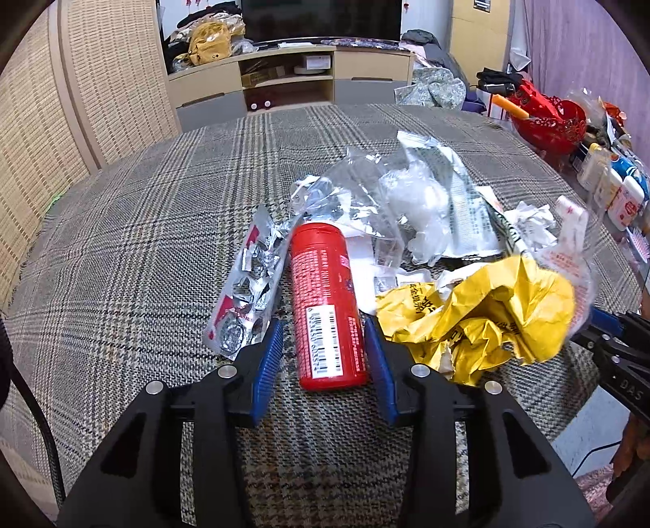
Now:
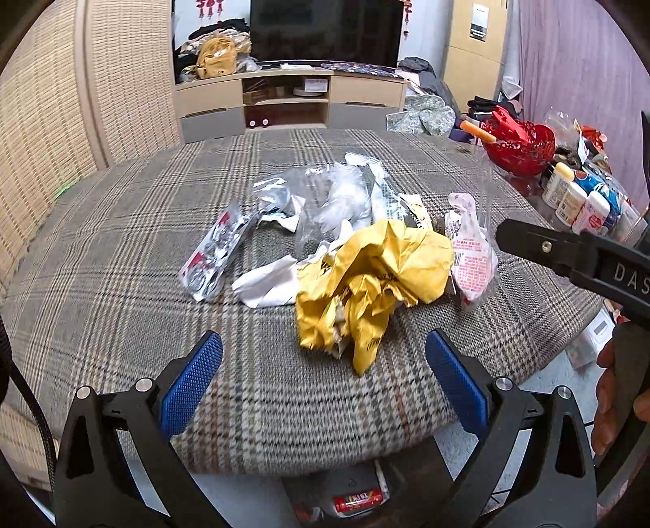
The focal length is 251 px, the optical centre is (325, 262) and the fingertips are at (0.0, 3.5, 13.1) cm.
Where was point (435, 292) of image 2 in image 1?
[551, 351]
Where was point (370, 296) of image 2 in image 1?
[488, 347]
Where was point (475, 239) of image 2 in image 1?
[574, 259]
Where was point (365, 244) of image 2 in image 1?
[496, 286]
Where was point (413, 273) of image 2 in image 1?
[537, 327]
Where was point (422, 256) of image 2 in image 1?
[549, 306]
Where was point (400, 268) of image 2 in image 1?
[526, 319]
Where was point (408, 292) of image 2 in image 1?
[527, 349]
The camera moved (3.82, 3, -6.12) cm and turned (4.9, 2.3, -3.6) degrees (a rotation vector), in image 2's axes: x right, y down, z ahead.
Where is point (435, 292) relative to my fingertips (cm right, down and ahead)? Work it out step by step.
Same point in image 1: (551, 351)
Lens distortion: too large to triangulate
Depth by eye ≈ 13.6 cm
Right of the camera ≈ 6.4 cm
Down from the camera ≈ 1.7 cm
Offset = (right, down, depth) - fingertips = (6.4, 1.7, 13.6) - (0.0, 3.5, 13.1) = (6.4, -1.8, 0.5) cm
If I closed now, would that point be between the fingertips? no
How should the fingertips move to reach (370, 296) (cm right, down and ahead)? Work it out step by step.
Same point in image 1: (488, 347)
Lens distortion: too large to triangulate
Depth by eye ≈ 13.6 cm
Right of the camera = (x - centre x) * depth / focal length = (370 - 325) * 13.6 / 251 = 2.4 cm
Down from the camera = (y - centre y) * depth / focal length = (296 - 262) * 13.6 / 251 = 1.8 cm
Offset = (right, down, depth) - fingertips = (2.4, 1.8, 13.6) - (0.0, 3.5, 13.1) = (2.4, -1.7, 0.5) cm
If I closed now, would that point be between the fingertips? maybe
